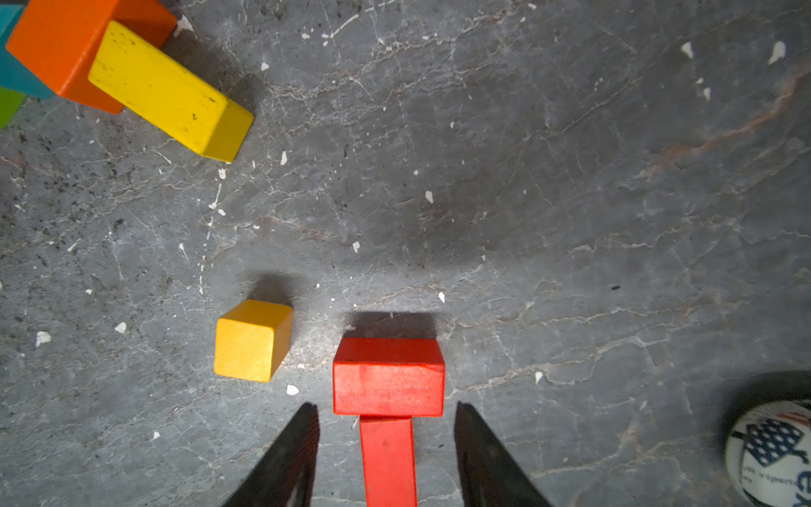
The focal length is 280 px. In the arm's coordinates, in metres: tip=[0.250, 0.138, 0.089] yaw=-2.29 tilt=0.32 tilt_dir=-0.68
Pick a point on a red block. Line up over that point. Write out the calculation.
Red block: pixel (387, 372)
Where the gripper would land: (397, 322)
Error right in the picture ≈ -0.005 m
Error up in the picture ≈ -0.015 m
Picture right, in the arm's axes = (cos(yaw), sin(yaw)) = (cos(-2.29), sin(-2.29)) = (-0.659, -0.752)
Picture up, in the arm's axes = (-sin(yaw), cos(yaw)) = (0.752, -0.659)
Move = error right × picture right + error up × picture up = -0.005 × (-0.659, -0.752) + (-0.015) × (0.752, -0.659) = (-0.008, 0.014) m
Target = tip + move = (0.250, 0.138) + (-0.008, 0.014) = (0.242, 0.152) m
Distance to move = √((-0.008)² + 0.014²) = 0.016 m
Lined up already (within 0.02 m)? 0.016 < 0.02, so yes
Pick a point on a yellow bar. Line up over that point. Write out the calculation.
Yellow bar: pixel (142, 78)
Where the gripper would land: (397, 322)
Error right in the picture ≈ -0.115 m
Error up in the picture ≈ 0.118 m
Picture right, in the arm's axes = (cos(yaw), sin(yaw)) = (cos(-2.29), sin(-2.29)) = (-0.659, -0.752)
Picture up, in the arm's axes = (-sin(yaw), cos(yaw)) = (0.752, -0.659)
Move = error right × picture right + error up × picture up = -0.115 × (-0.659, -0.752) + 0.118 × (0.752, -0.659) = (0.165, 0.009) m
Target = tip + move = (0.250, 0.138) + (0.165, 0.009) = (0.415, 0.147) m
Distance to move = √(0.165² + 0.009²) = 0.165 m
Lined up already (within 0.02 m)? 0.165 ≥ 0.02, so no
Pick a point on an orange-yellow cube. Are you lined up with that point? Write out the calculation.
Orange-yellow cube: pixel (251, 347)
Where the gripper would land: (397, 322)
Error right in the picture ≈ -0.075 m
Error up in the picture ≈ -0.001 m
Picture right, in the arm's axes = (cos(yaw), sin(yaw)) = (cos(-2.29), sin(-2.29)) = (-0.659, -0.752)
Picture up, in the arm's axes = (-sin(yaw), cos(yaw)) = (0.752, -0.659)
Move = error right × picture right + error up × picture up = -0.075 × (-0.659, -0.752) + (-0.001) × (0.752, -0.659) = (0.049, 0.057) m
Target = tip + move = (0.250, 0.138) + (0.049, 0.057) = (0.299, 0.195) m
Distance to move = √(0.049² + 0.057²) = 0.075 m
Lined up (within 0.02 m)? 0.075 ≥ 0.02, so no
